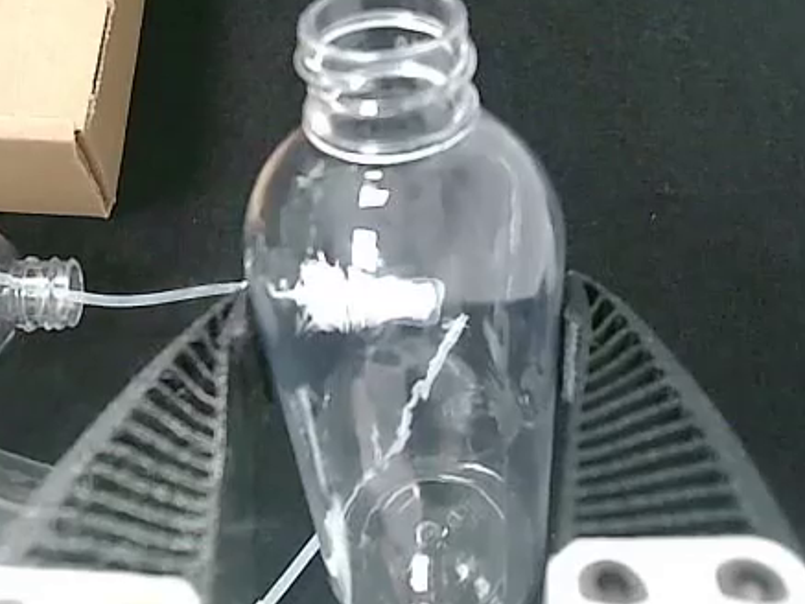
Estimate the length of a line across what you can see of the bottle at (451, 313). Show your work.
Real span ≈ 4.3 cm
Endpoints: (256, 313), (559, 313)
Span in the image = 559 - 256 = 303 px
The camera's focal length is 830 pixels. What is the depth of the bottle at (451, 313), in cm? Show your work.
Distance from the camera = focal length · real span / span in the image = 830 · 4.3 / 303 = 11.8 cm
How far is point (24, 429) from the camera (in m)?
0.233
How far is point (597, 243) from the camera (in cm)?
27.8
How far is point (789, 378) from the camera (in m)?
0.266
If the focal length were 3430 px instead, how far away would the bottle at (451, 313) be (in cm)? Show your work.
Distance from the camera = focal length · real span / span in the image = 3430 · 4.3 / 303 = 48.7 cm
